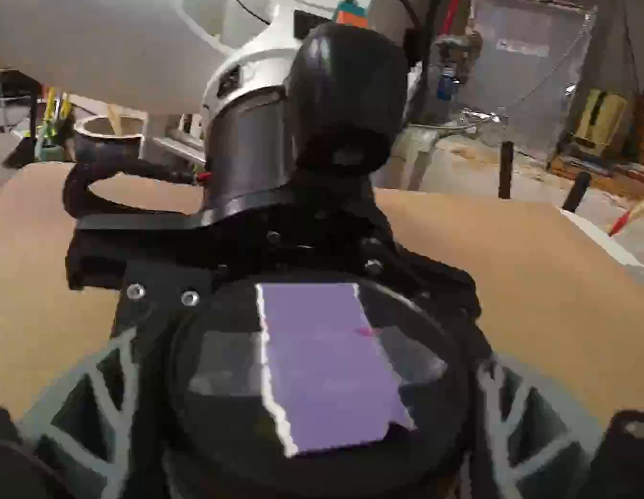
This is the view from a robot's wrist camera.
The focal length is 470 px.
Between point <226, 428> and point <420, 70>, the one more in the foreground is point <226, 428>.
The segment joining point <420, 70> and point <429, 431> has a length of one hundred forty-eight centimetres.
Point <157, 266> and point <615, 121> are one hundred forty-eight centimetres apart.
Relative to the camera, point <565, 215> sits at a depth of forty-one centimetres.
